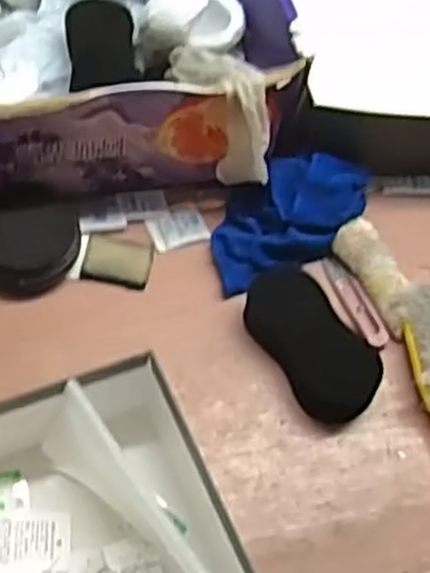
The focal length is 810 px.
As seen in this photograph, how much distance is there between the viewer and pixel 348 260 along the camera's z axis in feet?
2.35

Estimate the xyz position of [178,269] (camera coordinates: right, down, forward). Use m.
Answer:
(-0.033, -0.015, 0.705)

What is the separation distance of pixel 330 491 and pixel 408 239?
255 millimetres

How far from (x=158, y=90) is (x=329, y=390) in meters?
0.27

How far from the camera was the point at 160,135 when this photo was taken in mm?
675

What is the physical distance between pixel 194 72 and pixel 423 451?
1.174ft

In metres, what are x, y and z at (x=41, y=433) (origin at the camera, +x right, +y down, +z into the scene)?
(-0.128, 0.108, 0.595)

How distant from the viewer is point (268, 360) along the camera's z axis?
66.9cm

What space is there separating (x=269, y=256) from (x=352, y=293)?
0.08m

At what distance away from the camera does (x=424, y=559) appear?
0.60m

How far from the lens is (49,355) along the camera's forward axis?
0.65m

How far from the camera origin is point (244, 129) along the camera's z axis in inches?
26.32

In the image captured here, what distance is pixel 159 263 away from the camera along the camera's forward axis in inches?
27.81

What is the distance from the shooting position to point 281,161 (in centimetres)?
71.8

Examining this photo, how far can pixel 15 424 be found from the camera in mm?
592

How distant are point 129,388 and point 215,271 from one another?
0.448 ft

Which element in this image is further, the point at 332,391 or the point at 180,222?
the point at 180,222

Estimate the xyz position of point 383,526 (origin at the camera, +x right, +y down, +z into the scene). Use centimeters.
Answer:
(11.9, 17.1, 61.0)

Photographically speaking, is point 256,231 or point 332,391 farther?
point 256,231
